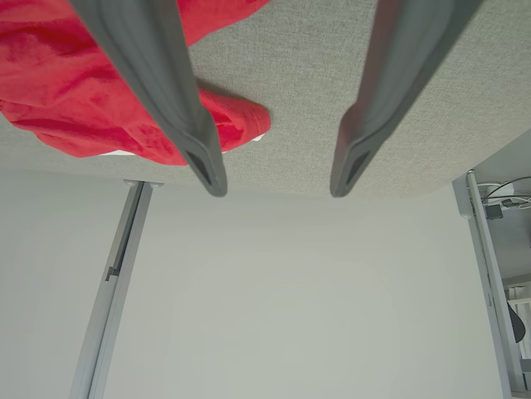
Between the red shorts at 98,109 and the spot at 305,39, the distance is 196 mm.
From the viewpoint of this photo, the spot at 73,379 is 573 mm away.
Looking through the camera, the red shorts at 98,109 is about 253 mm away.
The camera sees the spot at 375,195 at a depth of 507 mm.
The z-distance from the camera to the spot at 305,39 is 224 mm.
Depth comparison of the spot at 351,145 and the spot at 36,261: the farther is the spot at 36,261.
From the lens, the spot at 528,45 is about 214 mm away.
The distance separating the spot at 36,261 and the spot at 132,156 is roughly 518 mm.
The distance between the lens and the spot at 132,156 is 396 mm.
